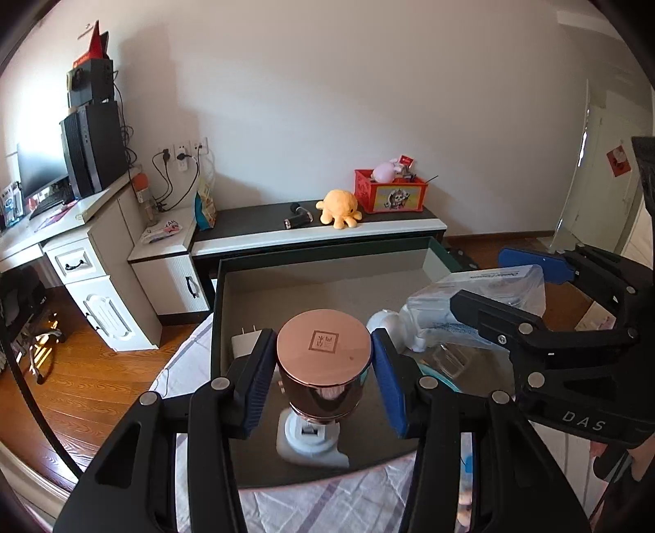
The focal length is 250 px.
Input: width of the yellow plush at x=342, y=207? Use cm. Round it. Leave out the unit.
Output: 17
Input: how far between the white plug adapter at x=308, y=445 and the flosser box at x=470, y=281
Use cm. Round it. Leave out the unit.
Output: 15
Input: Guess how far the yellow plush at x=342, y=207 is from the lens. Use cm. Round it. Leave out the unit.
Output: 104
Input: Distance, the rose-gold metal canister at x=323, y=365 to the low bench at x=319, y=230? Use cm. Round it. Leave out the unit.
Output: 98
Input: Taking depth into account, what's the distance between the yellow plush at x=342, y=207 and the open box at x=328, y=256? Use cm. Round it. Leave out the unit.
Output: 78
